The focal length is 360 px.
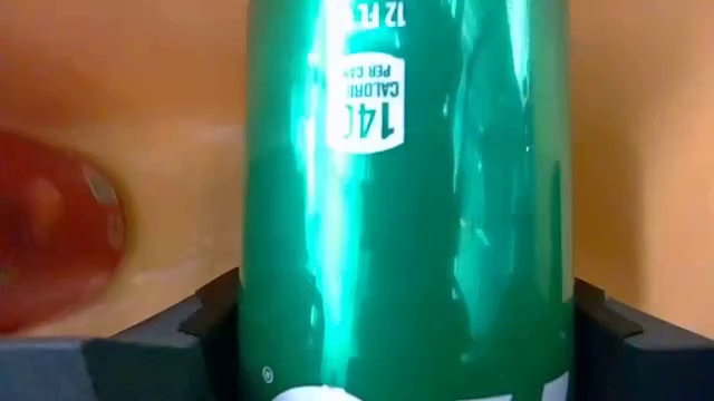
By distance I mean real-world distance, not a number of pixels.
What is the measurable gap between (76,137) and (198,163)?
1.69 inches

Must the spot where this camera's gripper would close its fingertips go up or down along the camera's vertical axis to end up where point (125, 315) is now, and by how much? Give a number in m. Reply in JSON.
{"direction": "down", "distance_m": 0.024}

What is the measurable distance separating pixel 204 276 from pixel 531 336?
0.395ft

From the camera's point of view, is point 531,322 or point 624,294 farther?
point 624,294

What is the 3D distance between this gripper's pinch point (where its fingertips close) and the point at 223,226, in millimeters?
72

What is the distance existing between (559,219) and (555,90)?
2.2 centimetres

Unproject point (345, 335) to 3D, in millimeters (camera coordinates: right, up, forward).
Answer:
(-2, -20, 54)

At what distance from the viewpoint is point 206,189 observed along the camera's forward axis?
0.142 metres

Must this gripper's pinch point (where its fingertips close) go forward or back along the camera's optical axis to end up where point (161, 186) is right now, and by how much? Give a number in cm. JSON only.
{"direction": "forward", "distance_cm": 3.2}

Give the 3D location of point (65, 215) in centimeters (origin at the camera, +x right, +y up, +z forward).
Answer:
(-8.9, -0.4, 10.8)

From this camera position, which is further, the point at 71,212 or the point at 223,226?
the point at 223,226

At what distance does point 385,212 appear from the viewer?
0.055 m

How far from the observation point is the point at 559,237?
62 millimetres

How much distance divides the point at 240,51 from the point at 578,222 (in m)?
0.133

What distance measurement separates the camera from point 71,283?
0.377 ft

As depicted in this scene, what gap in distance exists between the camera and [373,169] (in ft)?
0.181

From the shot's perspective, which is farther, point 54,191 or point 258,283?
point 54,191

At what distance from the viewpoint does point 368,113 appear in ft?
0.182

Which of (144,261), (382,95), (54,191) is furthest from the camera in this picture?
(144,261)

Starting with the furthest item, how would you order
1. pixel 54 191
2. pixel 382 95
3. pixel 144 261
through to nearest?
pixel 144 261
pixel 54 191
pixel 382 95

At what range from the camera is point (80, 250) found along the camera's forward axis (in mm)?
114

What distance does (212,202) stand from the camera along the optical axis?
0.142m

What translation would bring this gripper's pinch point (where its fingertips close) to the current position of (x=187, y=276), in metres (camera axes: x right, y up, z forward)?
(-0.077, -0.009, 0.030)

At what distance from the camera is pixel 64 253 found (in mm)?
107

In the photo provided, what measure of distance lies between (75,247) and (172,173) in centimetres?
4.3

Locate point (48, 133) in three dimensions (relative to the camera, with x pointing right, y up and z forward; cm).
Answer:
(-11.1, 2.5, 12.7)

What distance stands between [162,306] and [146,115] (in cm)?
7.4
